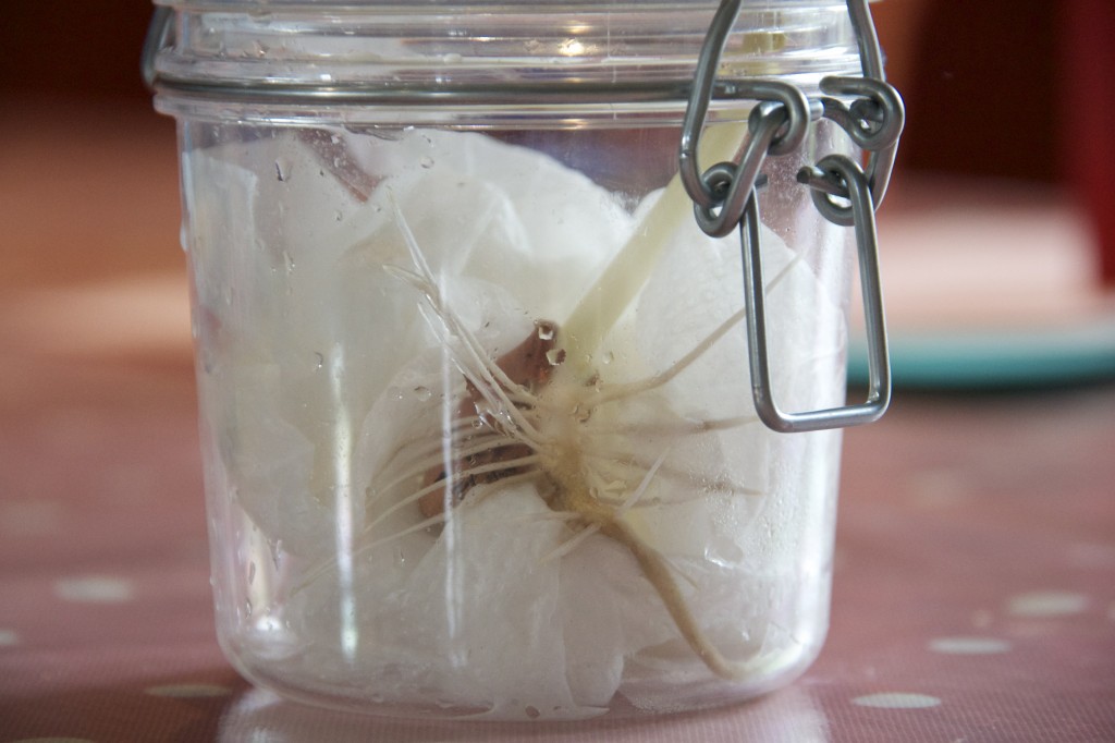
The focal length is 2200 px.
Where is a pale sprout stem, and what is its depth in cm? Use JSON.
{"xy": [637, 260], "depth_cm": 31.6}
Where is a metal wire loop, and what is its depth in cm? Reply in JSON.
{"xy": [869, 307], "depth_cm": 31.5}
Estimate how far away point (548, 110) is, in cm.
31.5
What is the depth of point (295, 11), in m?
0.318
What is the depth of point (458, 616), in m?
0.317
